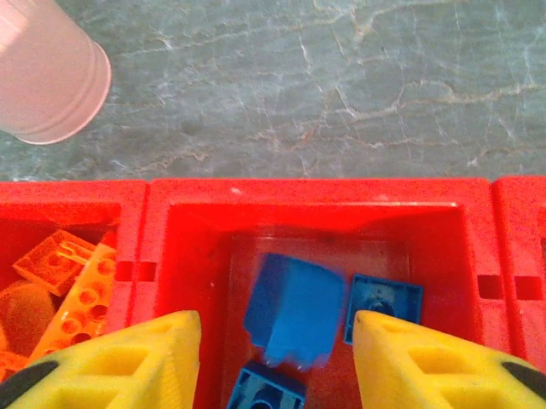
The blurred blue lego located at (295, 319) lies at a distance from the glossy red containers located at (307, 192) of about 5.6 cm.
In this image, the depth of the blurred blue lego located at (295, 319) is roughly 13.7 cm.
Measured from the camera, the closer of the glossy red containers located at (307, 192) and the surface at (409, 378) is the surface at (409, 378).
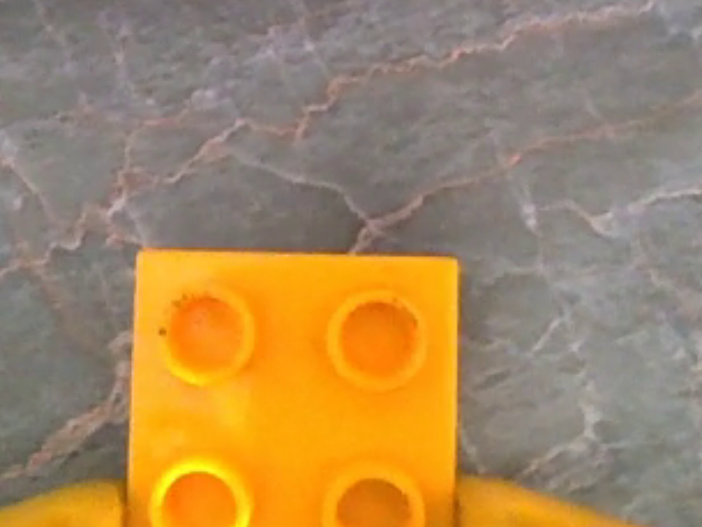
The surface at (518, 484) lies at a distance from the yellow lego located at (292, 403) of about 2.7 cm.
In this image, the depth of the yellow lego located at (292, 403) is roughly 8.8 cm.
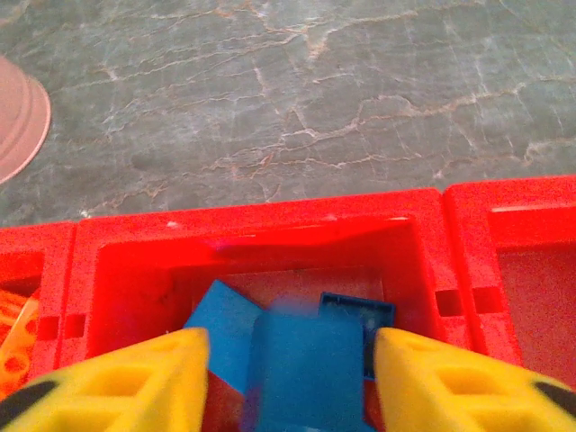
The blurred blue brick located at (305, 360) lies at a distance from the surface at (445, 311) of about 4.3 cm.
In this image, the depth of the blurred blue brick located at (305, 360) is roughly 10.6 cm.
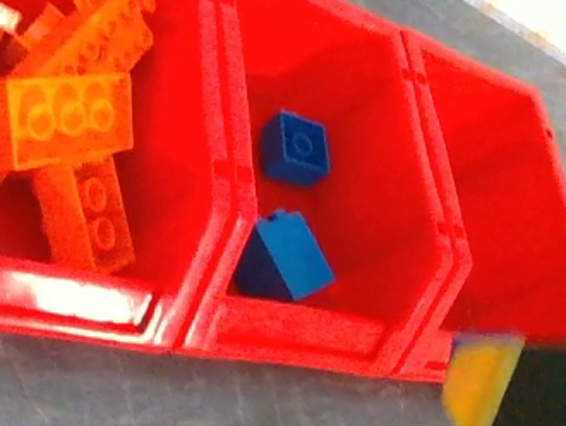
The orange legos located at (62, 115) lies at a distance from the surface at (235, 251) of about 8.5 cm.
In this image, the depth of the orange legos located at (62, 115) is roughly 25.2 cm.
